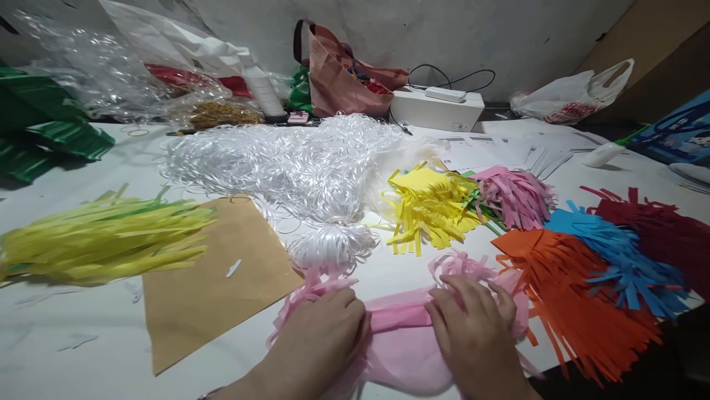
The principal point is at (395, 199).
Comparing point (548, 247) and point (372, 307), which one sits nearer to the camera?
point (372, 307)

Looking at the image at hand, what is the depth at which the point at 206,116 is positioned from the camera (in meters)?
0.534

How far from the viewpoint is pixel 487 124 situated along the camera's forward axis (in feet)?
2.650

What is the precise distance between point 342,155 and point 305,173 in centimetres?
9.5

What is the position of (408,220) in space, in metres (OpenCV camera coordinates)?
(0.024, 0.053, 0.330)

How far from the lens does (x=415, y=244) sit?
12.74 inches

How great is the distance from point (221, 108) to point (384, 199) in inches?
26.64

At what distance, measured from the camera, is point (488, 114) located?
0.919 meters

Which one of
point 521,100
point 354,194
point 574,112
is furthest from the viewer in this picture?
point 521,100

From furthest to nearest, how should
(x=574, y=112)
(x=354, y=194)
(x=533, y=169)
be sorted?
1. (x=574, y=112)
2. (x=533, y=169)
3. (x=354, y=194)

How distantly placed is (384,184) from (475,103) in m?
0.569

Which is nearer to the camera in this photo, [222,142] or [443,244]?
[443,244]

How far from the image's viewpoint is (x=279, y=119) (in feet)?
2.109

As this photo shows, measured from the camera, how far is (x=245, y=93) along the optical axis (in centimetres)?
57.6

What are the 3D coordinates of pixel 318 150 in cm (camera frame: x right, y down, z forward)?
(-18.4, -15.4, 41.7)

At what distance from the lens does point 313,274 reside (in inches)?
9.40

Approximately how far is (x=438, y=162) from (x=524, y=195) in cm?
25.2

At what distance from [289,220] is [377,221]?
0.559 feet

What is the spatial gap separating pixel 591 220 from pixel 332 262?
0.544 m

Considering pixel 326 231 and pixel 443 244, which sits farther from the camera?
pixel 443 244

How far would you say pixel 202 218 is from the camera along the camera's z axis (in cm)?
32.5

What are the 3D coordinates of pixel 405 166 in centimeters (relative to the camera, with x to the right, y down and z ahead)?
(2.6, -11.4, 47.2)

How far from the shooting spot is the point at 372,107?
0.620m
